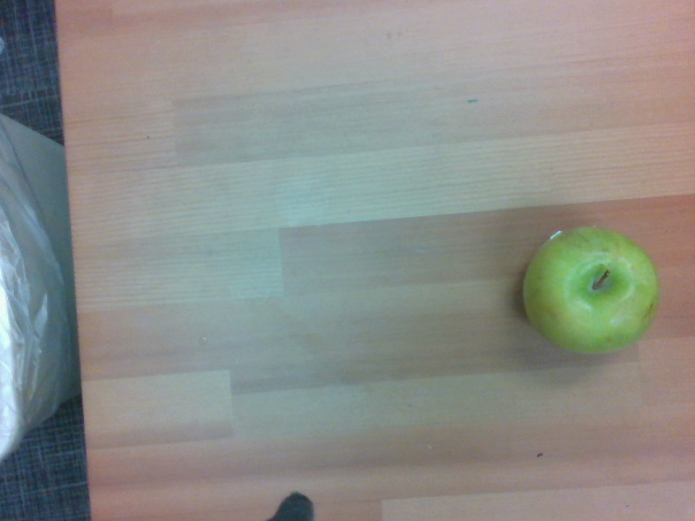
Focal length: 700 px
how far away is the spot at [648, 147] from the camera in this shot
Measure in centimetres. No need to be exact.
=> 41 cm
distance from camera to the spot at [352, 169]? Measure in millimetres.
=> 416 mm
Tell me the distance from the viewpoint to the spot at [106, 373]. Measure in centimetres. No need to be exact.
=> 42 cm
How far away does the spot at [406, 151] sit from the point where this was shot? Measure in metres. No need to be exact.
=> 0.42 m
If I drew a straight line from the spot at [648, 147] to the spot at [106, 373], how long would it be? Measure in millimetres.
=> 347 mm
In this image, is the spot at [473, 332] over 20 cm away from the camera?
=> yes
